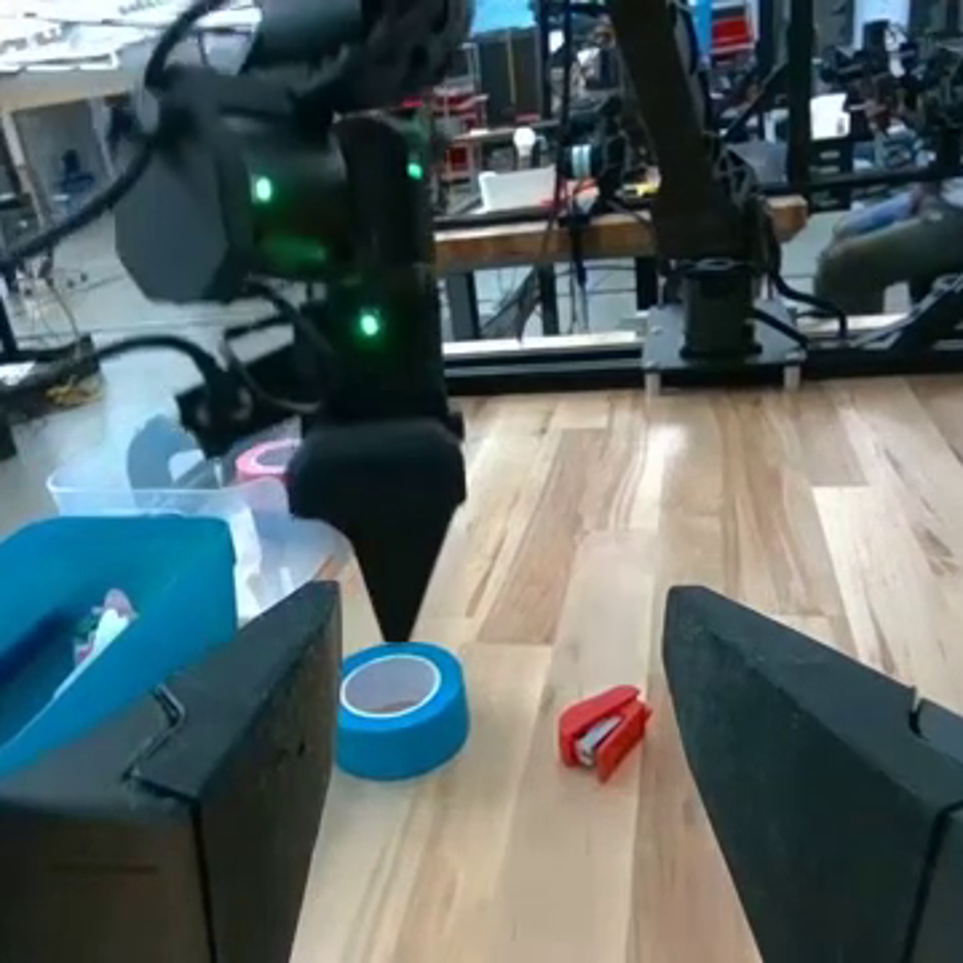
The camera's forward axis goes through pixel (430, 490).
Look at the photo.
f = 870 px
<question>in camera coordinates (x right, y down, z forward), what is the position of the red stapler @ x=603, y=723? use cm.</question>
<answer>(7.0, 9.4, 35.0)</answer>
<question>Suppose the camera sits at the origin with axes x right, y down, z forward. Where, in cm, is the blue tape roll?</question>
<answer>(-1.2, 8.3, 37.8)</answer>
